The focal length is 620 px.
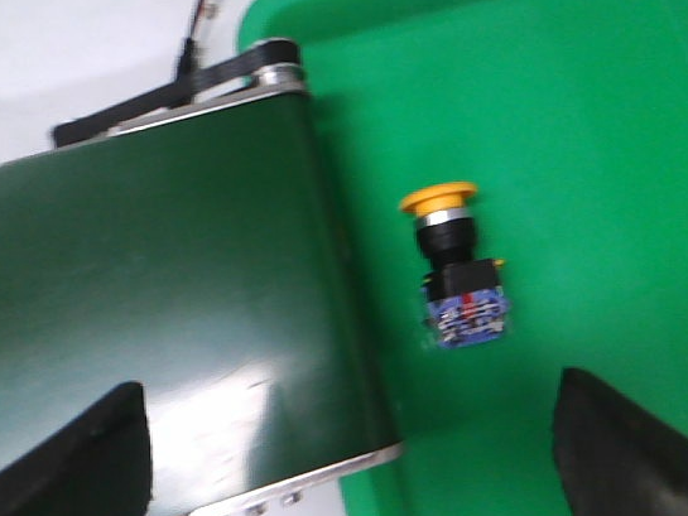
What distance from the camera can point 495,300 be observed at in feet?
0.934

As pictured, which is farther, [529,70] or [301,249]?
[529,70]

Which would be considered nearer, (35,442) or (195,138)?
(35,442)

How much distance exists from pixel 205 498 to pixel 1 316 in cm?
10.4

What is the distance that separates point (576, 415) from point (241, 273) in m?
0.163

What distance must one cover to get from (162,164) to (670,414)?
0.854ft

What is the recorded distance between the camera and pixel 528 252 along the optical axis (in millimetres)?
317

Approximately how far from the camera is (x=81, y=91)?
335mm

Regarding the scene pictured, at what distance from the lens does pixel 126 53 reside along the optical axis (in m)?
0.341

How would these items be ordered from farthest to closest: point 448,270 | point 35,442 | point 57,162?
1. point 448,270
2. point 57,162
3. point 35,442

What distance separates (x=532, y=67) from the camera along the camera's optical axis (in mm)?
341

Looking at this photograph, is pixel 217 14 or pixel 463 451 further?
pixel 217 14

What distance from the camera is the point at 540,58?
0.342 m

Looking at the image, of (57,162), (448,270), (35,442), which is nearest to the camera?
(35,442)

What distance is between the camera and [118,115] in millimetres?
279

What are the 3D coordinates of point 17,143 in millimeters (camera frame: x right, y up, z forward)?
(-170, 60, 327)

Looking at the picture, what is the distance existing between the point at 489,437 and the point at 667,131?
188 mm

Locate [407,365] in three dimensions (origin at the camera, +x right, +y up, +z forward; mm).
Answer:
(31, -52, 303)

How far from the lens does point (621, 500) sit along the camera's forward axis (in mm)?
91

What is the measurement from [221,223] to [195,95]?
6.4 centimetres

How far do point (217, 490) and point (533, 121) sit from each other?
0.240 metres

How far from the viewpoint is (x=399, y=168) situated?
1.071 feet

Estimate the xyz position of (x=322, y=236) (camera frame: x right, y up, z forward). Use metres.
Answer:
(-0.009, 0.009, 0.250)
